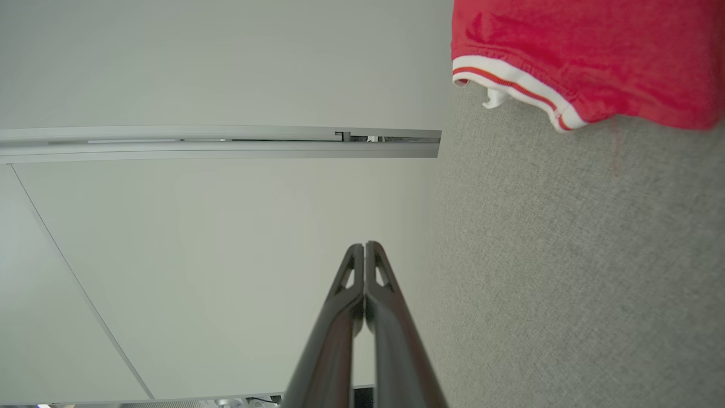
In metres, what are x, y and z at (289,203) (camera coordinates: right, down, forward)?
(-0.114, 0.001, 0.443)

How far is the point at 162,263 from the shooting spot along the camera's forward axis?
46.2 centimetres

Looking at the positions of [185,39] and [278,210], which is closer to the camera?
[185,39]

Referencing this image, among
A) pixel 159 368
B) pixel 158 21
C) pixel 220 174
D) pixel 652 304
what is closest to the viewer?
pixel 652 304

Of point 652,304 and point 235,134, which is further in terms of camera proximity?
point 235,134

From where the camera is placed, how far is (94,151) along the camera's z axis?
1.236ft

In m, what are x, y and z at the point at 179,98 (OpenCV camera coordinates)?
(-0.231, -0.133, 0.348)

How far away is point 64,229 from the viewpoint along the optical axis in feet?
1.356

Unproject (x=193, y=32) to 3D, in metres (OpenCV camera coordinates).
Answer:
(-0.190, -0.193, 0.306)

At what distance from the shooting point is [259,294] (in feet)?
1.699

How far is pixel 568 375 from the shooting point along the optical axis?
16.2cm

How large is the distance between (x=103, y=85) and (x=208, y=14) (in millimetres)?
170

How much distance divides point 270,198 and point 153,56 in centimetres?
22.8

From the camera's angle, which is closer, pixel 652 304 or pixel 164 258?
pixel 652 304

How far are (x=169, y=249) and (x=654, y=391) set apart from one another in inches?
22.04

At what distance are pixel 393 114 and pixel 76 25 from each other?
38.7 centimetres

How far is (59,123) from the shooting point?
35.2cm

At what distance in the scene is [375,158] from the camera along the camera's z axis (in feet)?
1.337

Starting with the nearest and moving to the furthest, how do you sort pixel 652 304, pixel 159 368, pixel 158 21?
1. pixel 652 304
2. pixel 158 21
3. pixel 159 368

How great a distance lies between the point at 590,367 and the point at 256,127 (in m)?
0.402

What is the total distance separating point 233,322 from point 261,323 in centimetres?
5.4

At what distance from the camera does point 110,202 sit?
1.325 ft

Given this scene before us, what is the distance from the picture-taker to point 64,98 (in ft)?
1.109
